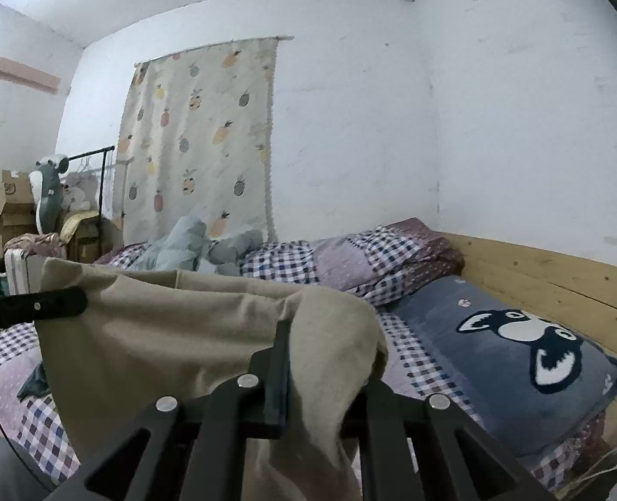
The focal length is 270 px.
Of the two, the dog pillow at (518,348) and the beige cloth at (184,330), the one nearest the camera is the beige cloth.
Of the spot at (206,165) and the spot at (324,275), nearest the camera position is the spot at (324,275).
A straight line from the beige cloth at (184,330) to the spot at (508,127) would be 50 inches long.
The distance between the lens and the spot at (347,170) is 60 inches.
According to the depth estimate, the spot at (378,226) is 61 inches from the camera.
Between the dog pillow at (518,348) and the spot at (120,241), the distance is 85 inches.
